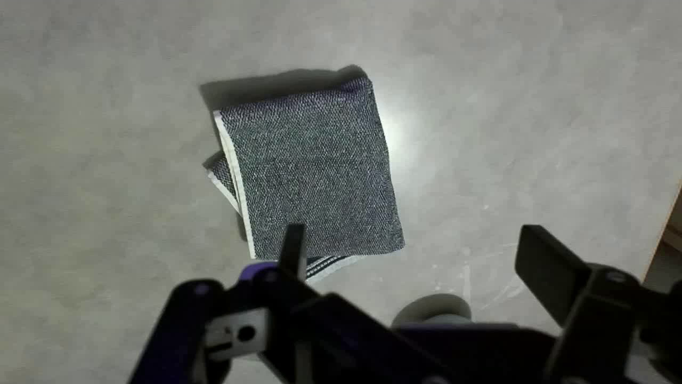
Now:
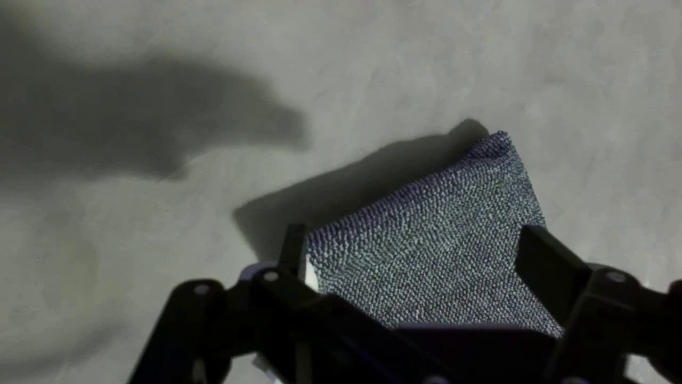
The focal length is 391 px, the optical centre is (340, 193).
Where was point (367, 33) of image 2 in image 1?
out of view
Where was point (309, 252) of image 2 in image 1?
[222, 114]
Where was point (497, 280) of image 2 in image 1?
[342, 163]
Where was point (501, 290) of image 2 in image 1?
[345, 170]
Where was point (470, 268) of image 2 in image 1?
[325, 150]
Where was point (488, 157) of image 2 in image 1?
[345, 91]
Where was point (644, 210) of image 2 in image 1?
[495, 157]
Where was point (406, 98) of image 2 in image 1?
[310, 43]
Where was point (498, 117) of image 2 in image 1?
[376, 68]
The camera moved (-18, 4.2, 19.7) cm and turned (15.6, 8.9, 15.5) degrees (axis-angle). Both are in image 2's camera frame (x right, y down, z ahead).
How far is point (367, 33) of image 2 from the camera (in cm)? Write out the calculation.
Match in image 1: out of view, so can't triangulate
Depth by eye ≈ 25.1 cm
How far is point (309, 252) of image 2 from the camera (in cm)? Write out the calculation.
Match in image 1: (222, 114)
Lens distortion: small
With the camera's turn undone = (222, 114) rotated by (-15.6, -8.9, -15.5) degrees = (150, 264)
Parallax in x = 150 - 309 = -159 px
Pixels from centre = 150 - 340 = -190 px
Depth = (focal length × move right - pixels from centre × move ahead) / parallax = (391 × (-18) - (-190) × 19.7) / (-159) = (-7038 - (-3743)) / (-159) = -3295 / (-159) = 20.7 cm
